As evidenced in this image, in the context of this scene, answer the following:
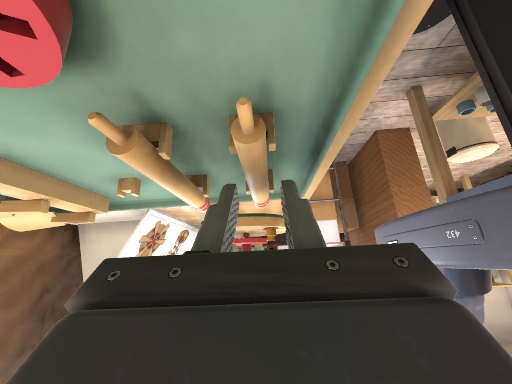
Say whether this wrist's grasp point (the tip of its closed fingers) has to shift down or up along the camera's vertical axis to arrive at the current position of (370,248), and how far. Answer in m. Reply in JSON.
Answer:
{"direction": "down", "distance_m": 0.018}

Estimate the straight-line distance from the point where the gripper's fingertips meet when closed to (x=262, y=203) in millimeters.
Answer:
40

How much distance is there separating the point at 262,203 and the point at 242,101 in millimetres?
128

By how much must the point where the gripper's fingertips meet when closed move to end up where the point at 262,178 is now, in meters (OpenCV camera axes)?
(0.002, -0.010, -0.020)

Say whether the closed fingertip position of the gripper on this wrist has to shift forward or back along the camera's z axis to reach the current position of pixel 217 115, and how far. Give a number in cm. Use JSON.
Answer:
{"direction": "back", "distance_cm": 4.3}

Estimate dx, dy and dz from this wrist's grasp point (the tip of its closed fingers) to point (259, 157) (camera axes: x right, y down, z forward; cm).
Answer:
(-0.1, -1.9, -5.0)

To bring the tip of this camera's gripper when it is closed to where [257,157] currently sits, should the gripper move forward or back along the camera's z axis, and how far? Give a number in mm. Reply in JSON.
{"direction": "back", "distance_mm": 52}

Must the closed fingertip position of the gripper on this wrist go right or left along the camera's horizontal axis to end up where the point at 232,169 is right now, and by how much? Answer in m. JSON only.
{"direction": "left", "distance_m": 0.024}

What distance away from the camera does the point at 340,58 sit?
0.090 m

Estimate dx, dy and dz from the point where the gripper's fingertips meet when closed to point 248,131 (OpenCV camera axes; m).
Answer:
(-0.006, -0.028, -0.067)

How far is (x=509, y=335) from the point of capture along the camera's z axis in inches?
117.05

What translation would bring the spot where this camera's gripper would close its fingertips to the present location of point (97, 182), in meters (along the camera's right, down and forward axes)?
(-0.152, -0.010, 0.042)

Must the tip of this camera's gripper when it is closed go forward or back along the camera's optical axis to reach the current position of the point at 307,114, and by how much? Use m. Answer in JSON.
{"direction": "back", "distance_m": 0.039}

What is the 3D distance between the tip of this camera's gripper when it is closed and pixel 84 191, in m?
0.183

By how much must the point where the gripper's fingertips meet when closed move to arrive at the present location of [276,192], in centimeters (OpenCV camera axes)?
(2.2, 0.0, 9.7)

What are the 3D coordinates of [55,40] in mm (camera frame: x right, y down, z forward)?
(-56, -42, 61)

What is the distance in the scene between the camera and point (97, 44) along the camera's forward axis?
0.260 ft

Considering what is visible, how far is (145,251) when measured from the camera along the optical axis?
35.2 cm
